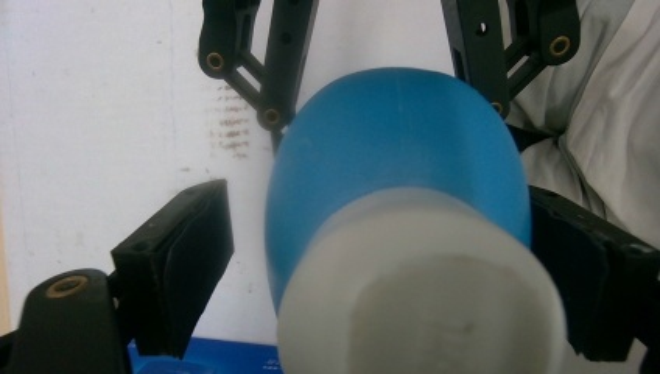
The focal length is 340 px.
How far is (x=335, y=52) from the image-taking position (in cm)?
31.0

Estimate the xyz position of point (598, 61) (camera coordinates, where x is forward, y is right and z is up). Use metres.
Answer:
(0.376, 0.301, 0.141)

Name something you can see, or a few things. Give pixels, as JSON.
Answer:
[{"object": "white cap", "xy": [421, 304]}]

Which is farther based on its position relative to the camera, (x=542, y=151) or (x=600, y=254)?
(x=542, y=151)

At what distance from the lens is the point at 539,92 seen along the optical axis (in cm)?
41.9

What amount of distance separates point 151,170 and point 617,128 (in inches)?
19.36

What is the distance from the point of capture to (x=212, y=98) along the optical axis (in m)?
0.326

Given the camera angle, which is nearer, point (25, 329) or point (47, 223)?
point (25, 329)

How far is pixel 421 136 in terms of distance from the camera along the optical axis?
8.1cm

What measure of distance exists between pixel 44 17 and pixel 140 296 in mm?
410

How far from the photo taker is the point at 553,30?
9.3 cm

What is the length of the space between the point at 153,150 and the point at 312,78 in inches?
6.89

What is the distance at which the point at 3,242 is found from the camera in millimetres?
370

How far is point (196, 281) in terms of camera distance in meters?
0.082

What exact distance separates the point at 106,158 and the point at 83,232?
0.086 metres

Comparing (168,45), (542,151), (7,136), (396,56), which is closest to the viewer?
(396,56)

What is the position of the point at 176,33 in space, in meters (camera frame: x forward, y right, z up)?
(0.323, -0.148, 0.148)

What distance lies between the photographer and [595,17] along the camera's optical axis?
14.58 inches
